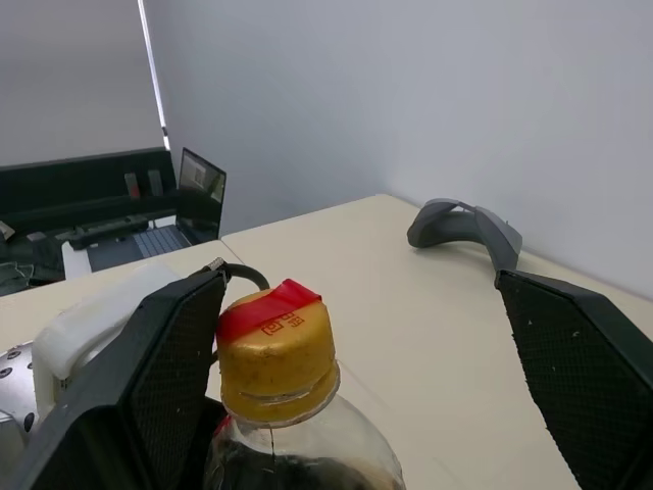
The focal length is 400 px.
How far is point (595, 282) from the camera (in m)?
0.565
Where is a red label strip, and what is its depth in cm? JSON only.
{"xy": [291, 296], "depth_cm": 10.0}
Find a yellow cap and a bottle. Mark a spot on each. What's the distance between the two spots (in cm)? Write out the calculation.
Yellow cap: pixel (280, 373), depth ≈ 8.6 cm
Bottle: pixel (291, 434), depth ≈ 9.2 cm
Gap across the image ≈ 1.6 cm
Depth gap = 9.2 − 8.6 = 0.6 cm
Total distance = √(gap across the image² + depth gap²) = √(1.6² + 0.6²) = 1.7 cm
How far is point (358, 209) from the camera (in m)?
0.809
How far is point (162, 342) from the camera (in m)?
0.065
